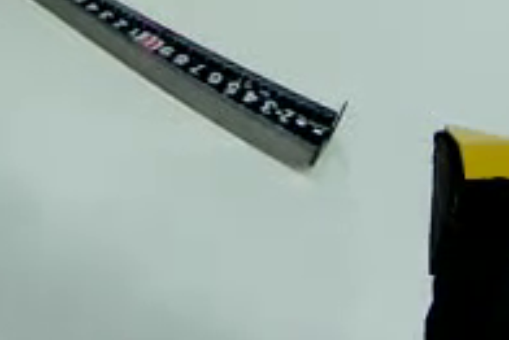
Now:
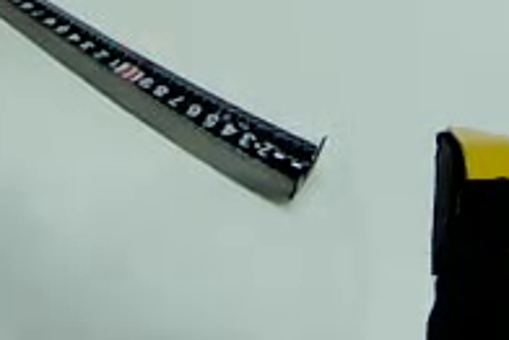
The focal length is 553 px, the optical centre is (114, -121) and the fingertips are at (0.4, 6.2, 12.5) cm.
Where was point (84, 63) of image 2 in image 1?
[102, 32]
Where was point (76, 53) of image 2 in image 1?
[94, 22]
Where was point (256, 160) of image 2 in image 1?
[278, 126]
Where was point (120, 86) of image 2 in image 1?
[140, 55]
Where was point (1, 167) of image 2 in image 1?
[19, 136]
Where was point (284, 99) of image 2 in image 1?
[300, 69]
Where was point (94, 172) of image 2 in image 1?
[115, 140]
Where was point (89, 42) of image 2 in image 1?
[108, 12]
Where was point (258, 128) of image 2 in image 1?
[279, 95]
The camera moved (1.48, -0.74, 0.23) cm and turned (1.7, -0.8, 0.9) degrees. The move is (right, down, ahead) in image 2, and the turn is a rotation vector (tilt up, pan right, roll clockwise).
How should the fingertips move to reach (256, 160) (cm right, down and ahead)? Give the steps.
Match in image 1: (278, 126)
Lens distortion: large, but it mostly cancels out here
With the camera's turn undone = (278, 126) rotated by (-1.7, 0.8, -0.9) degrees = (293, 144)
Disparity in x = 293 - 256 = 37 px
Pixels from centre = 293 - 114 = 179 px
Depth = (focal length · move right - pixels from centre · move ahead) / disparity = (553 · 1.48 - 179 · 0.23) / 37 = (818.44 - 41.17) / 37 = 777.27 / 37 = 21.0 cm
Right of the camera ≈ 6.1 cm
Down from the camera ≈ 12.1 cm
Offset = (right, down, depth) - fingertips = (6.1, 12.1, 21.0) - (0.4, 6.2, 12.5) = (5.7, 5.9, 8.5) cm
Would closing now pinch that exact spot? no
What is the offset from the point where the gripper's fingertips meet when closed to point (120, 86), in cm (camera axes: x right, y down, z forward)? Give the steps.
Match in image 1: (140, 55)
Lens distortion: large, but it mostly cancels out here
With the camera's turn undone = (140, 55) rotated by (-1.7, 0.8, -0.9) degrees = (151, 73)
Disparity in x = 151 - 120 = 31 px
Pixels from centre = 151 - 114 = 37 px
Depth = (focal length · move right - pixels from centre · move ahead) / disparity = (553 · 1.48 - 37 · 0.23) / 31 = (818.44 - 8.51) / 31 = 809.93 / 31 = 26.1 cm
Right of the camera ≈ 0.3 cm
Down from the camera ≈ 10.3 cm
Offset = (right, down, depth) - fingertips = (0.3, 10.3, 26.1) - (0.4, 6.2, 12.5) = (-0.1, 4.1, 13.6) cm
Would closing now pinch that exact spot? no
